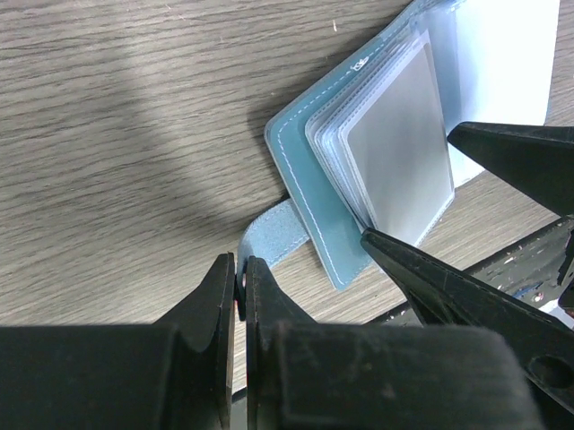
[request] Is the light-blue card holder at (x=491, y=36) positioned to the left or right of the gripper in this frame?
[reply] right
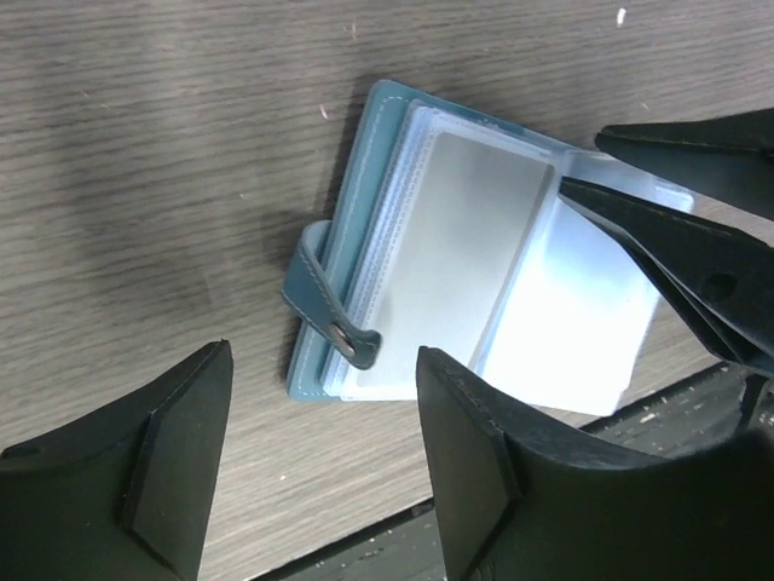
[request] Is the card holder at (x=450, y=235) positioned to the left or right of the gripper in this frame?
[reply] right
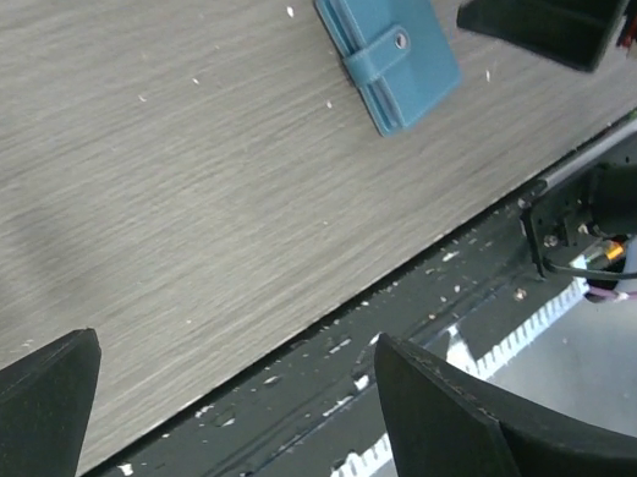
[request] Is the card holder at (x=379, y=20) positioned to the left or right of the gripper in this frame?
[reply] right
